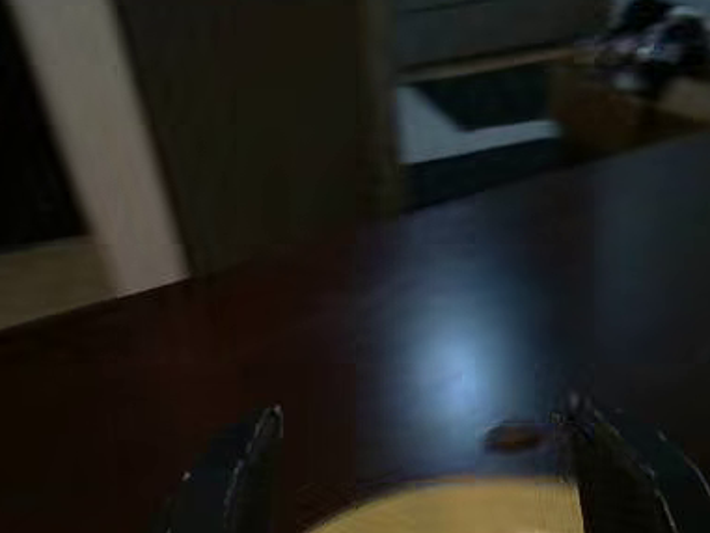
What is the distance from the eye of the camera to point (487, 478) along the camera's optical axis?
32.6 cm

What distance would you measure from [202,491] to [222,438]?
0.015 meters

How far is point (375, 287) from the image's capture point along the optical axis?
498 mm

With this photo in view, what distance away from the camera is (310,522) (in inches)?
12.39

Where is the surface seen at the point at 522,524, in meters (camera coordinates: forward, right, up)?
(0.283, 0.064, -0.098)

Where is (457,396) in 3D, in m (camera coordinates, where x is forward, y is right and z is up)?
(0.385, 0.052, -0.066)

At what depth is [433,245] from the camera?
0.542 m

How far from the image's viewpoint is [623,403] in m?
0.363

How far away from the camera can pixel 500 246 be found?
0.527 meters

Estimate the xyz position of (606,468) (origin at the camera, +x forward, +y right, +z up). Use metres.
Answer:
(0.091, 0.031, -0.025)

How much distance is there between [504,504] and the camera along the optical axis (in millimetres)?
291

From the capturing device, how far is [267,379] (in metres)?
0.419

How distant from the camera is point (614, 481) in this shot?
89 millimetres
